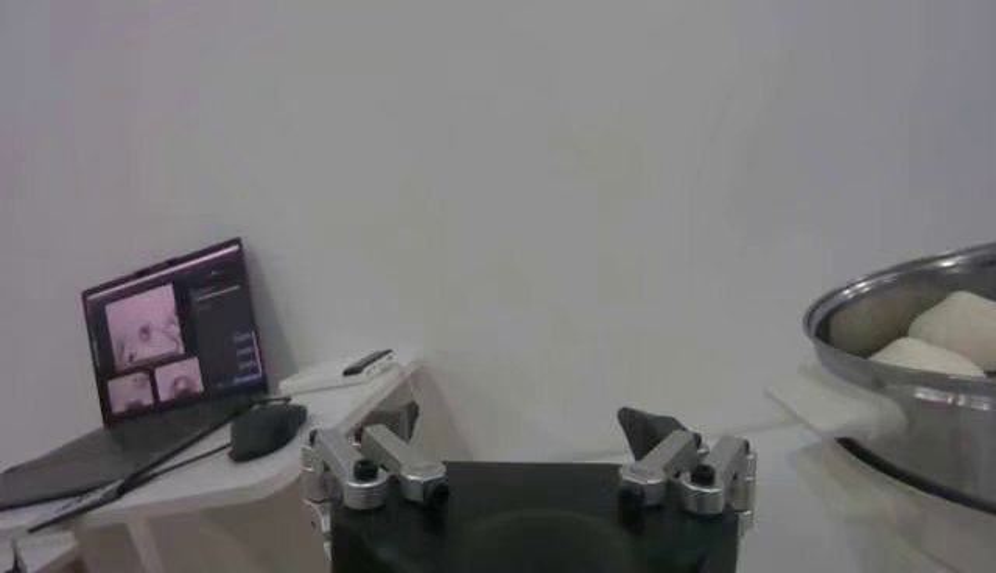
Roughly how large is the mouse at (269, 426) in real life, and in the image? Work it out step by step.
Real size ≈ 8.1 cm
Opposite edges: (232, 442), (305, 413)
Apparent size = sqrt((305 - 232)^2 + (442 - 413)^2) = 79 px
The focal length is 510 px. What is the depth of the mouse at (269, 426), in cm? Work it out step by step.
Depth = focal length * real size / apparent size = 510 * 8.1 / 79 = 52.3 cm
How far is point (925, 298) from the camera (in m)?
0.435
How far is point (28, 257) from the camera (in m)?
0.953
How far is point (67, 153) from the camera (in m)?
0.894
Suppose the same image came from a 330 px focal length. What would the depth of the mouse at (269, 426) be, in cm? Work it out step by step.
Depth = focal length * real size / apparent size = 330 * 8.1 / 79 = 33.8 cm
